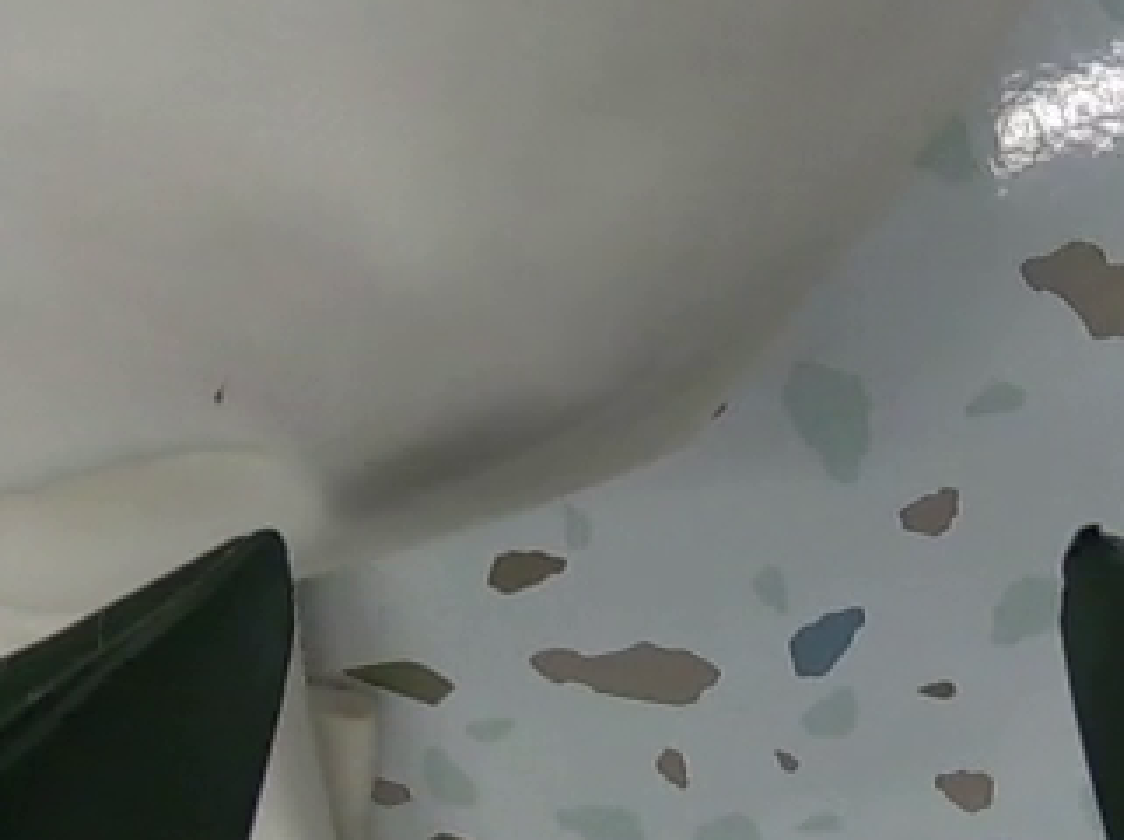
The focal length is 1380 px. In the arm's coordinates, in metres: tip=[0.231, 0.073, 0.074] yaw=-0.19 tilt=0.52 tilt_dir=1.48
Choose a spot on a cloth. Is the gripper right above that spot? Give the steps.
Cloth: pixel (211, 40)
Where the gripper would land: (701, 388)
Offset right in the picture ≈ -0.066 m
Offset up in the picture ≈ 0.050 m
Picture right, in the arm's axes = (cos(yaw), sin(yaw)) = (cos(-0.19), sin(-0.19)) = (0.982, -0.189)
Picture up, in the arm's axes = (-sin(yaw), cos(yaw)) = (0.189, 0.982)
Move = offset right × picture right + offset up × picture up = -0.066 × (0.982, -0.189) + 0.050 × (0.189, 0.982) = (-0.055, 0.062) m
Goal = tip + move = (0.231, 0.073) + (-0.055, 0.062) = (0.176, 0.135) m
Distance to move = √((-0.055)² + 0.062²) = 0.083 m
Lined up (within 0.02 m)? 0.083 ≥ 0.02, so no
